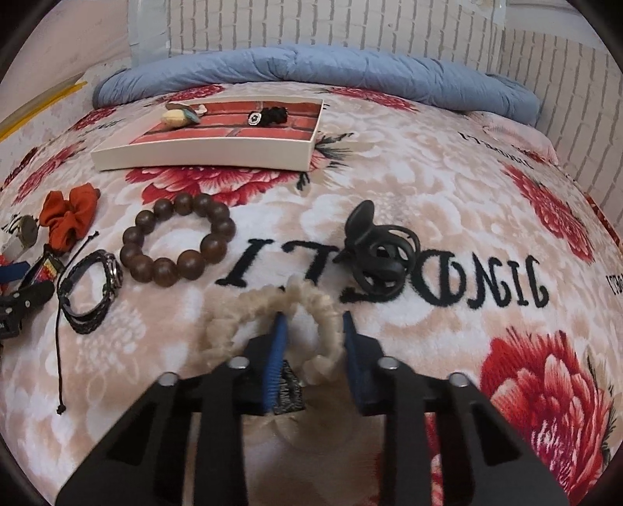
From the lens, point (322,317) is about 10.4 centimetres away.
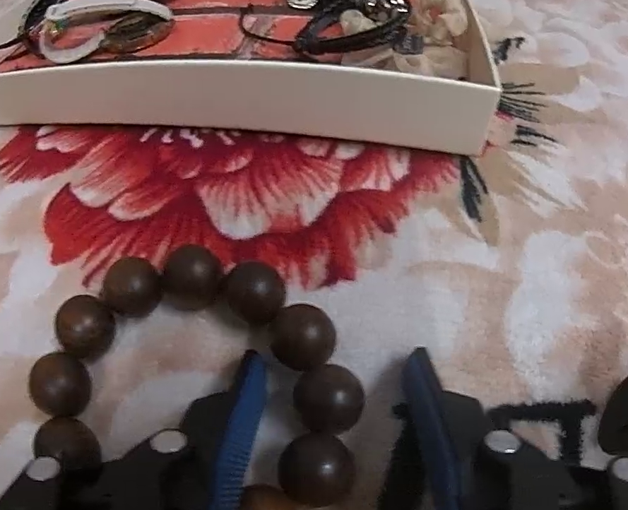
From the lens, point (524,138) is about 18.4 centimetres away.
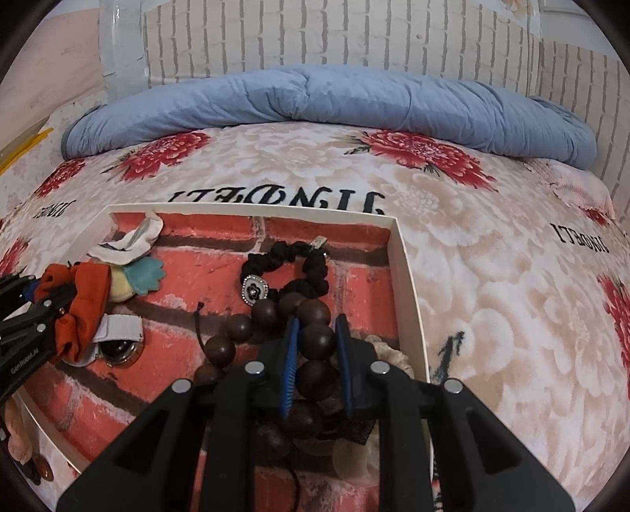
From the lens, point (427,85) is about 46.5 centimetres away.
